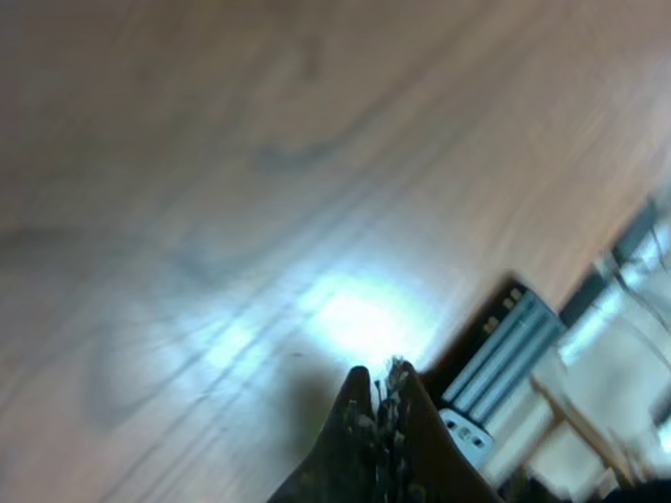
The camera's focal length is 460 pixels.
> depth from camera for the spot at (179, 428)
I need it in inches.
11.1 in
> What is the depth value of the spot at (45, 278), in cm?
23.7 cm
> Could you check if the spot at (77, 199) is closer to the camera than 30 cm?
yep
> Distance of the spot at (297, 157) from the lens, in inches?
10.1 in
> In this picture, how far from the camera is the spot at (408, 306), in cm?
31.0 cm
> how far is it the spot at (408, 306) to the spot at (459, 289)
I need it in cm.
4.1 cm
